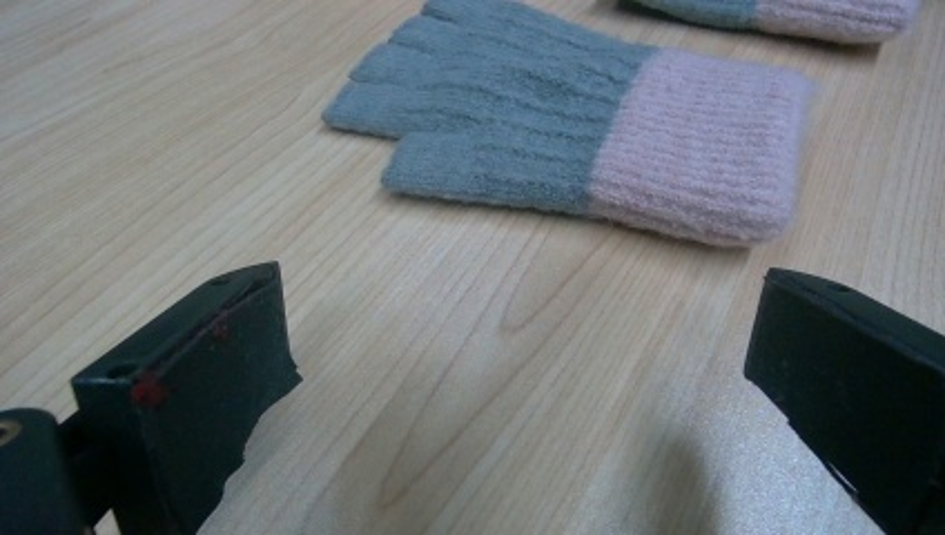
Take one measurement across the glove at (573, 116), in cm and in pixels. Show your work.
Real span ≈ 15.3 cm
Opposite edges: (352, 80), (796, 153)
Apparent span = √((796 − 352)² + (153 − 80)²) = 450 px
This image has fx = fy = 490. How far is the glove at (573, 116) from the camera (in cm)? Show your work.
Distance = focal length × real span ÷ apparent span = 490 × 15.3 ÷ 450 = 16.7 cm
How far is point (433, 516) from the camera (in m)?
0.10
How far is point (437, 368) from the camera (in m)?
0.12
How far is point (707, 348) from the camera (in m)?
0.12
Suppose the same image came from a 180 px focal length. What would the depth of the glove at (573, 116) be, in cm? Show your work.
Distance = focal length × real span ÷ apparent span = 180 × 15.3 ÷ 450 = 6.1 cm
